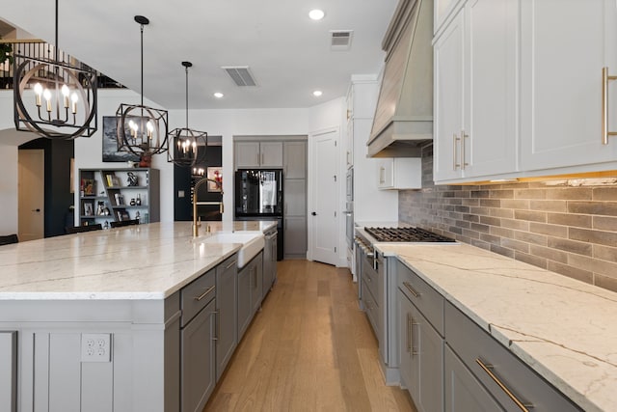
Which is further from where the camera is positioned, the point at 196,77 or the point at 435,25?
the point at 196,77

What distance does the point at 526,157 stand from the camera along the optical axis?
3.85ft

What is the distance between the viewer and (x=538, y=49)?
1108mm

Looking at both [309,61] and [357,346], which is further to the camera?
[309,61]

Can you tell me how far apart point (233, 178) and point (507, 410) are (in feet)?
19.7

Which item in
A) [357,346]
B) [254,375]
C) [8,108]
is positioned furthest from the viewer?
[8,108]

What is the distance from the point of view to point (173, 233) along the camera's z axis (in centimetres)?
310

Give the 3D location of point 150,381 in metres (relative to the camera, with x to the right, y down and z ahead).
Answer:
(-0.61, 0.68, 1.29)

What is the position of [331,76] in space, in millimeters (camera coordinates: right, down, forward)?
(325, -1853, 4781)

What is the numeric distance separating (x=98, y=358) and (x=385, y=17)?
346 centimetres

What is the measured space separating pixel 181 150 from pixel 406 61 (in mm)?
3254

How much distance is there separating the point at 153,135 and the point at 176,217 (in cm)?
341

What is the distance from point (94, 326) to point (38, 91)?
162 centimetres

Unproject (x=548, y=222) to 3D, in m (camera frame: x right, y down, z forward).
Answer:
(1.12, 0.08, 1.55)

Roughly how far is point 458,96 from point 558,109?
80 cm

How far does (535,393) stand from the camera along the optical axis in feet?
2.54

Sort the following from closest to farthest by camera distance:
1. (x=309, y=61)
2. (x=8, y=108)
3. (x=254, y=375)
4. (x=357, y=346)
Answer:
(x=254, y=375), (x=357, y=346), (x=309, y=61), (x=8, y=108)

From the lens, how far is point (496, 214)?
2.01m

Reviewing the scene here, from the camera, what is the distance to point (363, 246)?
119 inches

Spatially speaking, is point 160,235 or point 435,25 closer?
point 435,25

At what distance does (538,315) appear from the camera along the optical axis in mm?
995

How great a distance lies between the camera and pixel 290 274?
524 cm

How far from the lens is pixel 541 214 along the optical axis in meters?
1.60
